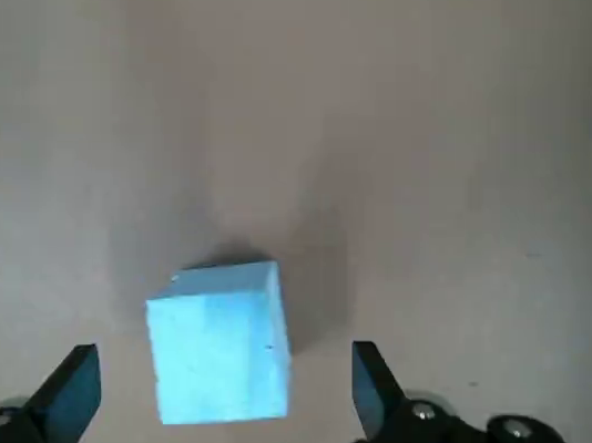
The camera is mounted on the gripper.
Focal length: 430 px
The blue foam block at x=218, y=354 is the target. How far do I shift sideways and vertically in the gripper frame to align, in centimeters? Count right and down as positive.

(-0.7, 2.2)

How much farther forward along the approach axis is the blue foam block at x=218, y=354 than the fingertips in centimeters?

3.6

